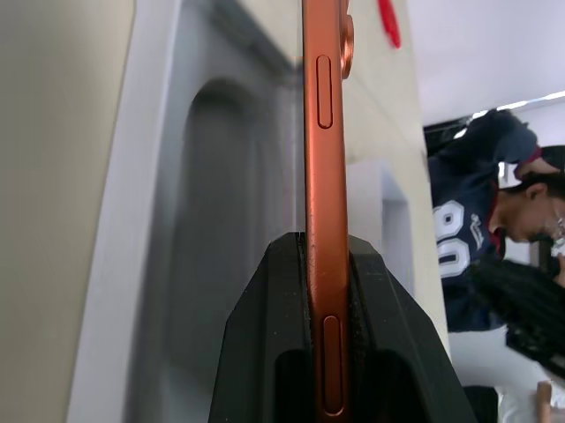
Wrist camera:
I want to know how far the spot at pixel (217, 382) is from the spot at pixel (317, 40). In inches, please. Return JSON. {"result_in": 2.9}
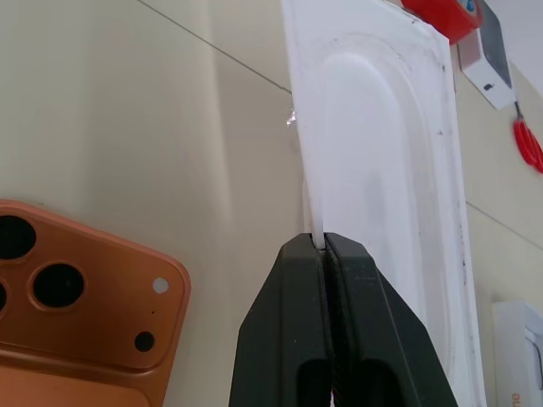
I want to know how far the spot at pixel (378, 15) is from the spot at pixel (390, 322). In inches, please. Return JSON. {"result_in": 5.6}
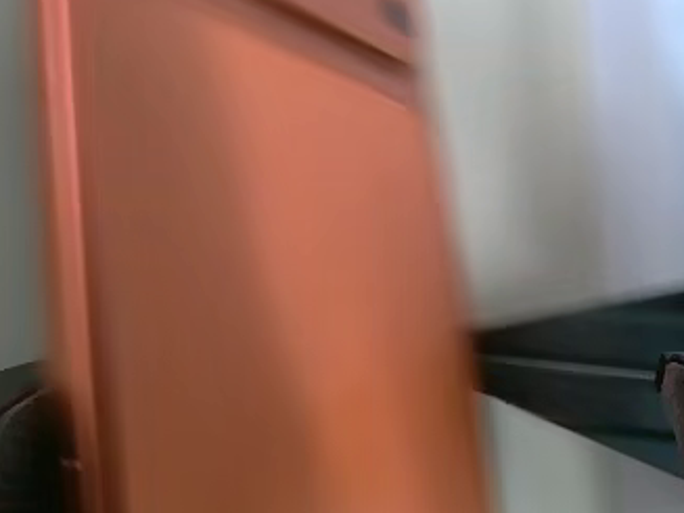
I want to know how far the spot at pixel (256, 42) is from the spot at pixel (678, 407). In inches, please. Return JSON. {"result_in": 2.8}
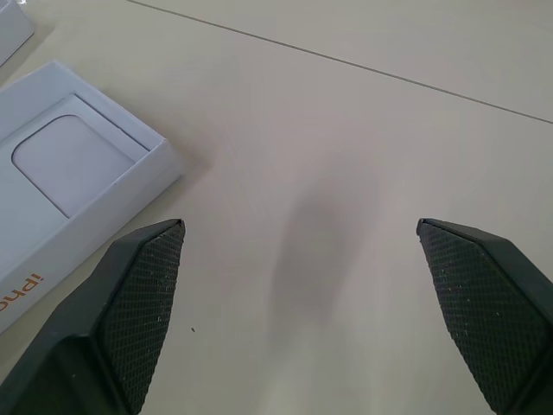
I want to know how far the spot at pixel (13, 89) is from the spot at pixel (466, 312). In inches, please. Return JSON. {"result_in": 9.9}
